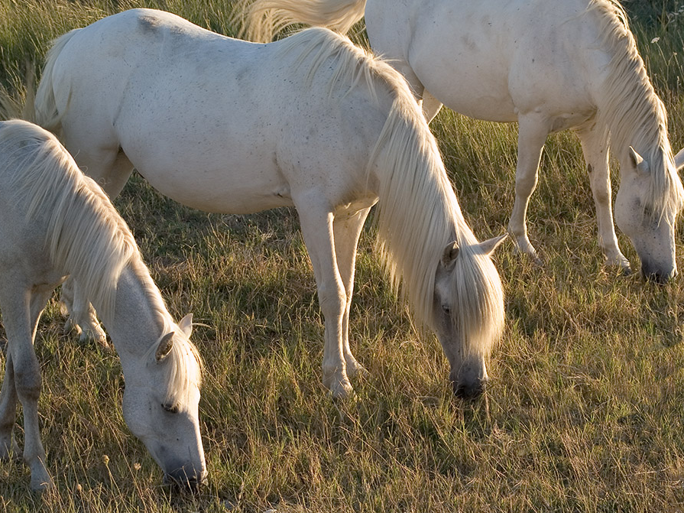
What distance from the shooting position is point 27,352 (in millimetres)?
7240

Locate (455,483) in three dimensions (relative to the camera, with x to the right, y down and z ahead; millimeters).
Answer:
(491, 985, 7280)

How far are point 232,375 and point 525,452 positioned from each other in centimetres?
192

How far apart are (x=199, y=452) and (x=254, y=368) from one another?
2331 mm

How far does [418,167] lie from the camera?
26.0ft

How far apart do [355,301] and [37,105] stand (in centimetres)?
235

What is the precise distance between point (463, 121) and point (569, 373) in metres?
5.51

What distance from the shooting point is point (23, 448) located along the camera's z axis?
26.4 feet

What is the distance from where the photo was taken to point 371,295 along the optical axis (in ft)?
35.4

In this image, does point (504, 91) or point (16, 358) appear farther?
point (504, 91)

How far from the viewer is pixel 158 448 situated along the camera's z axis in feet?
22.2

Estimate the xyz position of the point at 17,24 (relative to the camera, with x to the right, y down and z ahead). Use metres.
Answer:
(-3.18, -2.27, 16.44)

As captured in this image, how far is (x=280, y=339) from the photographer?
993 cm

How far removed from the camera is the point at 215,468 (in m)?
7.38

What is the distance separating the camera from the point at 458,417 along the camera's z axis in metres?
8.22

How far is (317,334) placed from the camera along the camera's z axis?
1003 centimetres

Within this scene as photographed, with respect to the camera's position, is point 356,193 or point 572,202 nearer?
point 356,193

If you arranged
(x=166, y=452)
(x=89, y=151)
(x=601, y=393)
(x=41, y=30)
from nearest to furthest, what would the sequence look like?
(x=166, y=452)
(x=601, y=393)
(x=89, y=151)
(x=41, y=30)

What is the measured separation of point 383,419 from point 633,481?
159cm

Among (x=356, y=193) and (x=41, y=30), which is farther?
(x=41, y=30)

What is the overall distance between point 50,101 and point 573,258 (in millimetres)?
3768

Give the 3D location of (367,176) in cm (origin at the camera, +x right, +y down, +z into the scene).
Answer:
(12, -39, 820)

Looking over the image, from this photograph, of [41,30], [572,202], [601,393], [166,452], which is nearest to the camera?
[166,452]
